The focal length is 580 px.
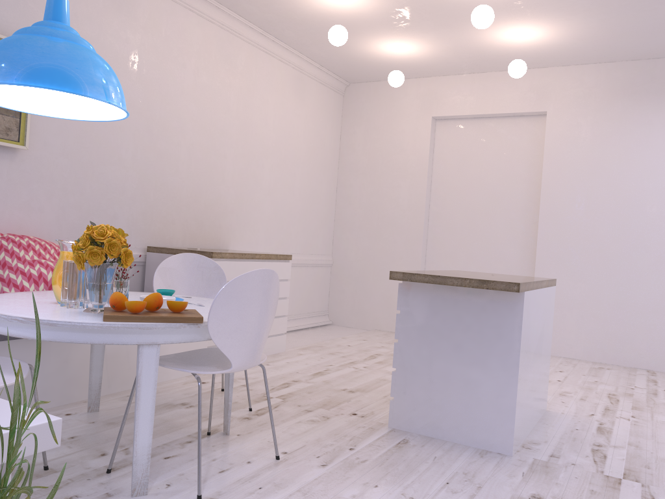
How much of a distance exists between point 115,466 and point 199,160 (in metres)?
3.08

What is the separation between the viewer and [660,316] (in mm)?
5358

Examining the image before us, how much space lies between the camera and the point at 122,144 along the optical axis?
13.8 feet

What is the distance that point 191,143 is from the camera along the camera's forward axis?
190 inches

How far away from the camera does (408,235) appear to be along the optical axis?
21.6ft

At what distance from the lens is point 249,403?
320cm

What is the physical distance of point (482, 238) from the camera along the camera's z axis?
631cm

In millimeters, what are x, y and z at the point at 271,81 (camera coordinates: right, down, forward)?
(-611, -1673, 5738)

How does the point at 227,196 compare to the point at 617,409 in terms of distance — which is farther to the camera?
the point at 227,196

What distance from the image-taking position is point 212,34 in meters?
4.95

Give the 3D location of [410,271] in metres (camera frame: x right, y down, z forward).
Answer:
(0.41, 0.12, 3.04)

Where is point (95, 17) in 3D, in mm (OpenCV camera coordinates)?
(-1619, -1583, 3938)

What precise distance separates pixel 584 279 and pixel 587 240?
0.38 metres

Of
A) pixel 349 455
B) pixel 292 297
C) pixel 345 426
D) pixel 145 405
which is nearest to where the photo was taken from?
pixel 145 405

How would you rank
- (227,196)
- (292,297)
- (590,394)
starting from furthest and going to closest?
(292,297), (227,196), (590,394)

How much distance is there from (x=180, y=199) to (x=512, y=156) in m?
3.54

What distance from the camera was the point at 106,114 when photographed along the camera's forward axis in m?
2.45

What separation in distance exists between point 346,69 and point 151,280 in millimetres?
3427

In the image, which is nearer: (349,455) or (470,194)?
(349,455)

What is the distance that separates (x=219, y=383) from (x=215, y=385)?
74 mm

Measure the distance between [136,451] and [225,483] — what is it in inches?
15.1

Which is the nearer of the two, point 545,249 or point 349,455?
point 349,455

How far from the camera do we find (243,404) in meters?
3.32
